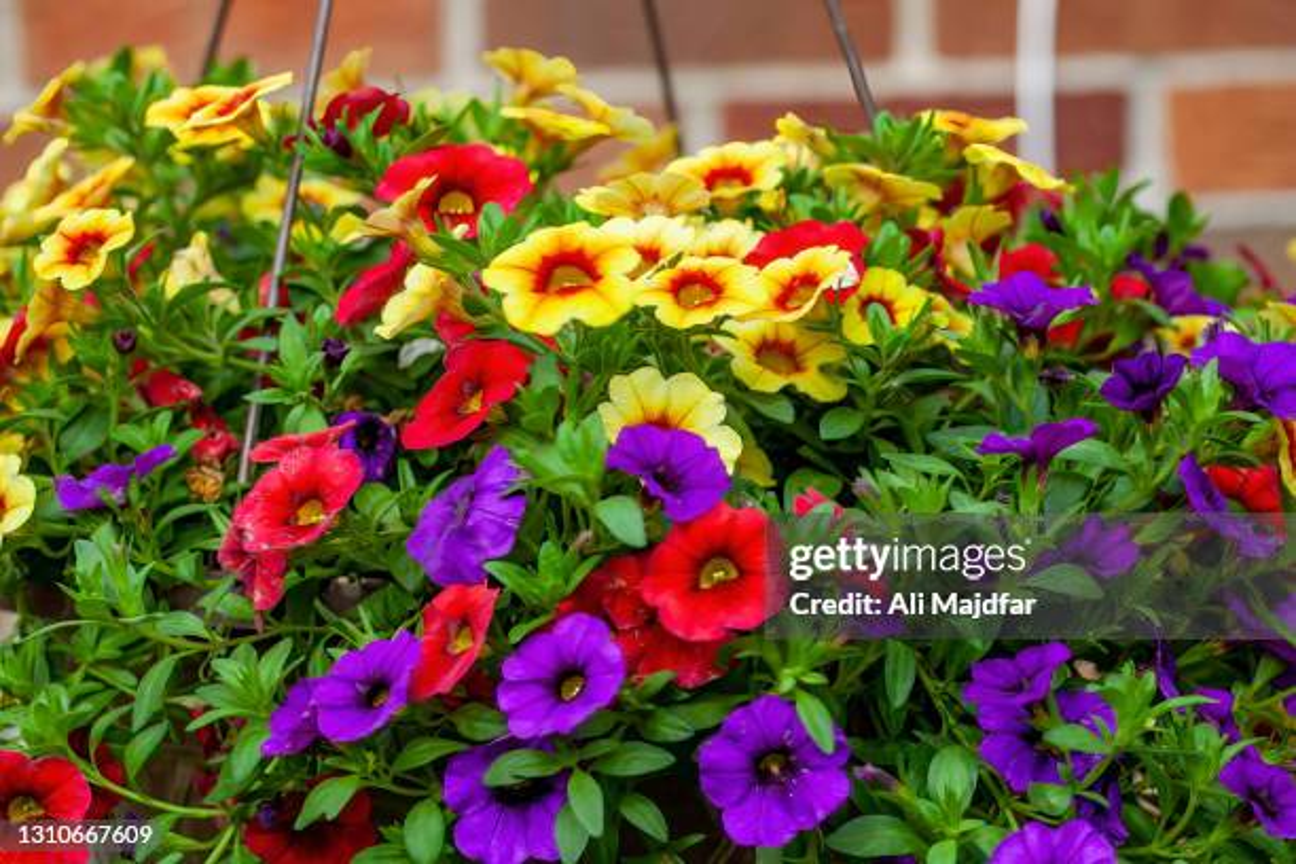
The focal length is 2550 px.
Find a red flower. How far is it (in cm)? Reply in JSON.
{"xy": [642, 625], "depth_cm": 53.2}
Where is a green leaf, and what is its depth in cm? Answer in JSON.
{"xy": [875, 837], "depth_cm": 52.2}
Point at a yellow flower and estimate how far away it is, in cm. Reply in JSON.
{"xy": [564, 278], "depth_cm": 55.1}
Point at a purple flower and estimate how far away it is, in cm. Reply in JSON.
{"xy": [771, 774], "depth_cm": 51.3}
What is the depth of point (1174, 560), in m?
0.56
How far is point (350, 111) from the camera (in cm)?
64.4
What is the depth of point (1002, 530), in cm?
54.2
